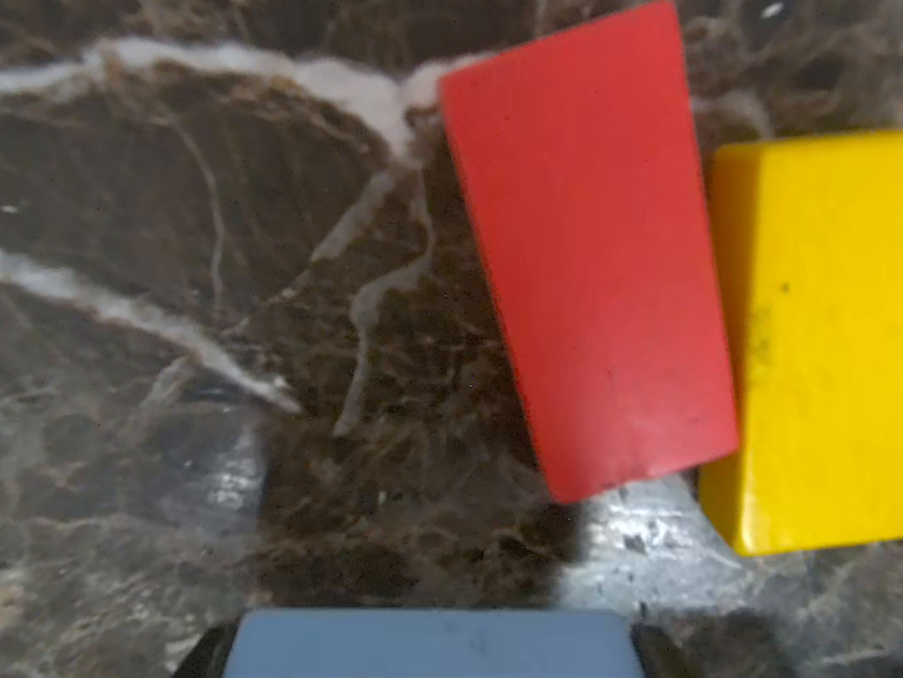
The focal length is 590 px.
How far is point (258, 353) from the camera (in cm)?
9.5
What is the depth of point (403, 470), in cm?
10.2
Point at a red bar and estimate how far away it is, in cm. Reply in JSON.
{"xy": [573, 142], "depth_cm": 7.3}
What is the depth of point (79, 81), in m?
0.083
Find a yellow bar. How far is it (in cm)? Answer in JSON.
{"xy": [834, 215], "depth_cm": 7.8}
